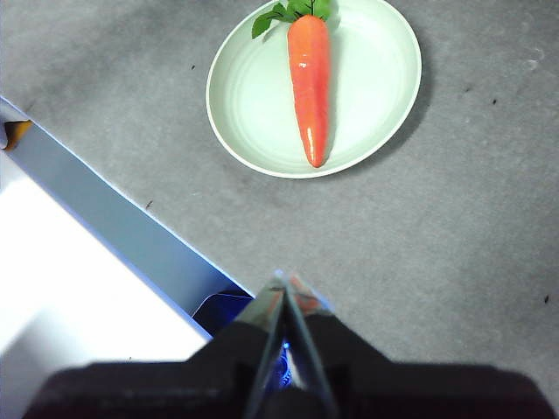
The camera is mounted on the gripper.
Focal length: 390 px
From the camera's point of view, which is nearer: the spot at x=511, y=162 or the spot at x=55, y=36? The spot at x=511, y=162, by the look of it.
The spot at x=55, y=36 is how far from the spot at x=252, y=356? Just about 56.6 cm.
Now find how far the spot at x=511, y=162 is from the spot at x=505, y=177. Just about 1.4 cm.
